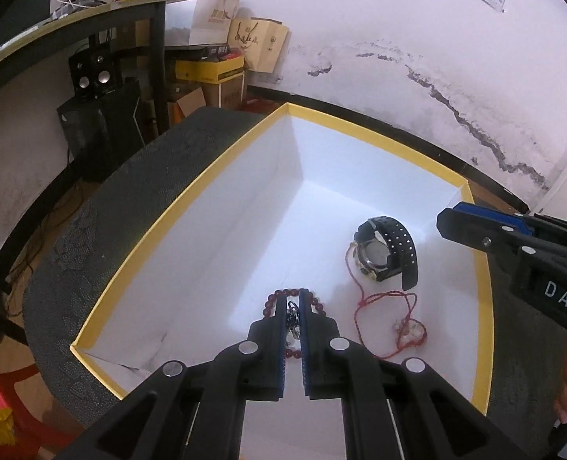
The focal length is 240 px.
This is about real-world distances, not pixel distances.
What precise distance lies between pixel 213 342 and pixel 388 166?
0.875 feet

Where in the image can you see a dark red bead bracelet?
[288,292]

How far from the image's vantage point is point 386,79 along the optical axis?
1.160 m

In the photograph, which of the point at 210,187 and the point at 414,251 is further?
the point at 414,251

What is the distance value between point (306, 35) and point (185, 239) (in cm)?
151.4

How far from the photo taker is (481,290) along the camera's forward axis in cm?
14.7

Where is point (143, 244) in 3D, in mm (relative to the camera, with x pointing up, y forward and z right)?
(-8, 124, -81)

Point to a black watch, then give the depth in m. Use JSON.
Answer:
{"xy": [387, 251], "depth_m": 0.235}

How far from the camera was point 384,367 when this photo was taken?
67 millimetres

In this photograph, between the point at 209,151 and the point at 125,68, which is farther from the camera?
the point at 125,68

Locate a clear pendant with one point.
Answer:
[412, 332]

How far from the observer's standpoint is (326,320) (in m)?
0.095

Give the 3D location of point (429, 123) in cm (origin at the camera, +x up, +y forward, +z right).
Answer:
(70.4, 124.9, 94.1)

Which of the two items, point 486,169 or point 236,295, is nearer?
point 236,295

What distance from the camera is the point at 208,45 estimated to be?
926 mm

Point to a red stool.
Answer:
(12,397)

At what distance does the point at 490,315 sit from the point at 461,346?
0.117 feet

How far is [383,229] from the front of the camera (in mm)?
223

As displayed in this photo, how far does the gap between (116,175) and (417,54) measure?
154.7cm

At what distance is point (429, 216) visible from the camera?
0.940ft

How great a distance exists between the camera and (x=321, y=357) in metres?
0.074
